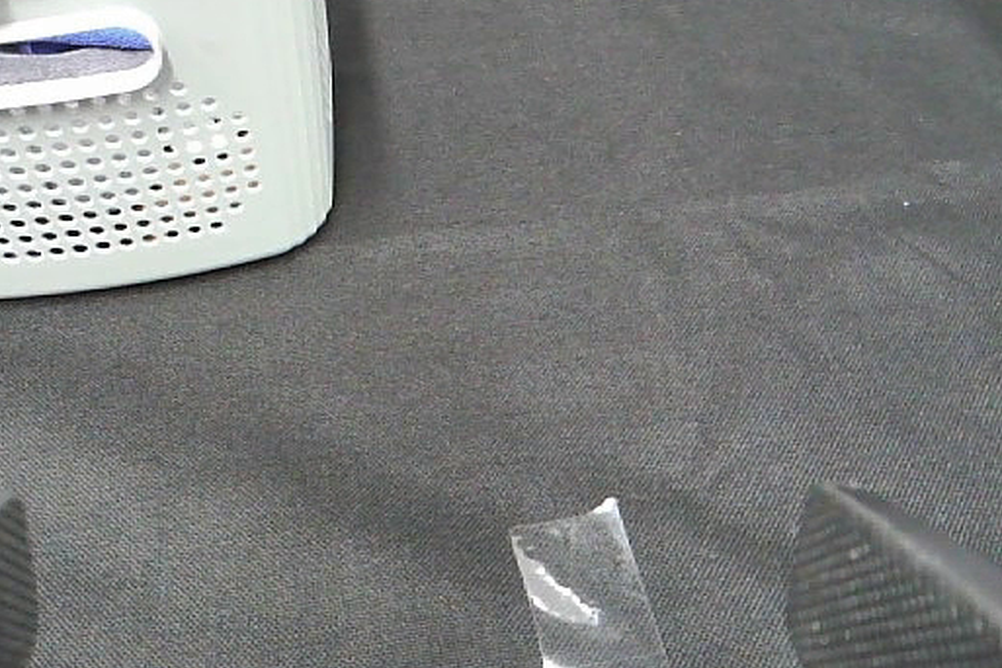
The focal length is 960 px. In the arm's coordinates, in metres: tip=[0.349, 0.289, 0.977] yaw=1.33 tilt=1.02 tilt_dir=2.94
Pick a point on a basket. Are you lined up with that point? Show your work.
Basket: pixel (88, 170)
Going straight down, the gripper lands: below the image
Gap right in the image ≈ -0.141 m
Gap up in the image ≈ 0.240 m
Image right, in the arm's axes = (cos(yaw), sin(yaw)) = (cos(1.33), sin(1.33)) = (0.238, 0.971)
Image up, in the arm's axes = (-sin(yaw), cos(yaw)) = (-0.971, 0.238)
Move = gap right × image right + gap up × image up = -0.141 × (0.238, 0.971) + 0.240 × (-0.971, 0.238) = (-0.267, -0.080) m
Target = tip + move = (0.349, 0.289) + (-0.267, -0.080) = (0.082, 0.209) m
Distance to move = √((-0.267)² + (-0.080)²) = 0.279 m
Lined up (within 0.02 m)? 0.279 ≥ 0.02, so no
